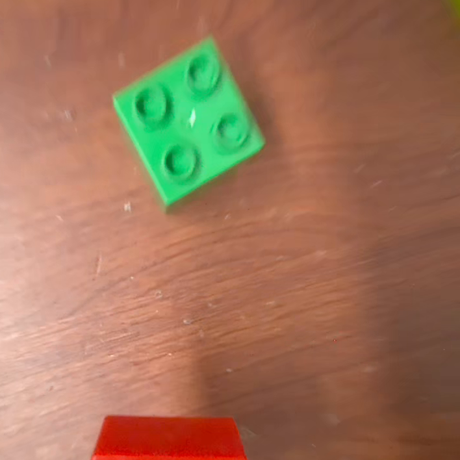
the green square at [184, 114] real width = 3.4 centimetres
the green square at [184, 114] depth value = 12.9 centimetres
